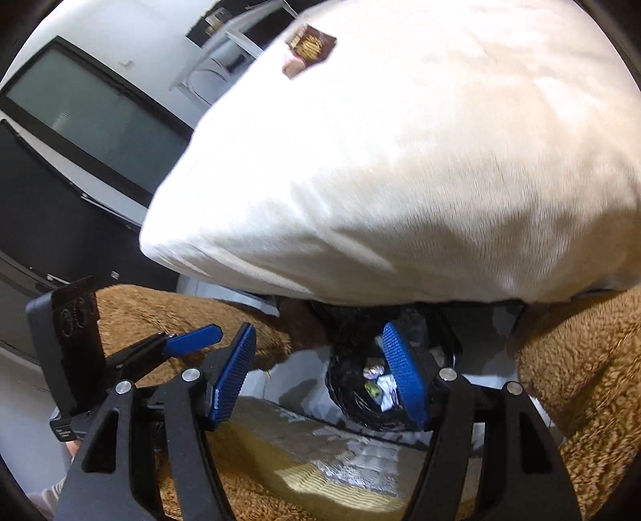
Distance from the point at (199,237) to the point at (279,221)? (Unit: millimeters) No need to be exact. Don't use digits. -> one hundred fourteen millimetres
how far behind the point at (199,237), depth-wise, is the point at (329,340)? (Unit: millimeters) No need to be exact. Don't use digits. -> three hundred thirty-five millimetres
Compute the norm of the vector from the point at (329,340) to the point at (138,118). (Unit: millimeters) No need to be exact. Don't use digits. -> one thousand seven hundred sixty-two millimetres
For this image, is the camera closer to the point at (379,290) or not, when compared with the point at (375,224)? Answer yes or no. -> no
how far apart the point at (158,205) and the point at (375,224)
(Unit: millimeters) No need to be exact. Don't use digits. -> four hundred twelve millimetres
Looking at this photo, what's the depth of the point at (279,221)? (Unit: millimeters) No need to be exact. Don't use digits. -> one hundred eighty millimetres
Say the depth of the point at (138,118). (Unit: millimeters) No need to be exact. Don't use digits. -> one thousand eighty-four millimetres
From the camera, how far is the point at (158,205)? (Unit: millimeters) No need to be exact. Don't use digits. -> three hundred seventy-six millimetres
